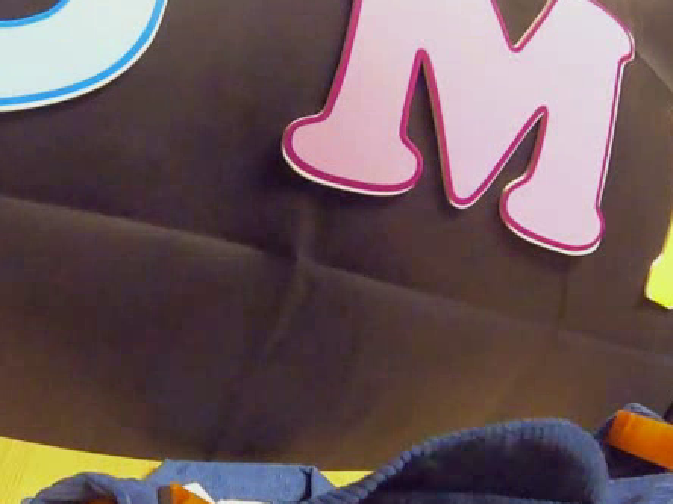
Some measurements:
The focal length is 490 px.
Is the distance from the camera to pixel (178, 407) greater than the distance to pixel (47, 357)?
yes
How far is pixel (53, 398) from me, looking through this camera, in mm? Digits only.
319
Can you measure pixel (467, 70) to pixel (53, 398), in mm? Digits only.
444
